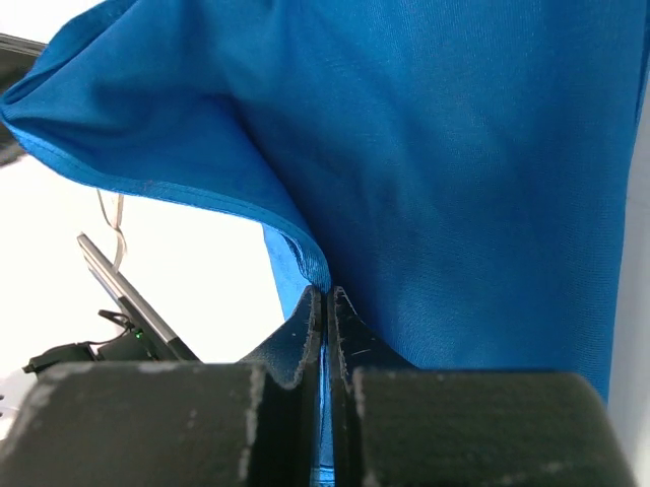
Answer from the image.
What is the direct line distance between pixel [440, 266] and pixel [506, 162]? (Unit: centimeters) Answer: 4.6 cm
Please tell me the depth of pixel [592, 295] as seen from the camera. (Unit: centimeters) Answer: 12.1 cm
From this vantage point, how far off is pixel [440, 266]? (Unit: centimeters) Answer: 15.4 cm
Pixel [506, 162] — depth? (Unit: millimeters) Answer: 127 mm
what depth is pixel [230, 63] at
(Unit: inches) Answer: 6.6 in
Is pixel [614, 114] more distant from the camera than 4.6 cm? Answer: yes
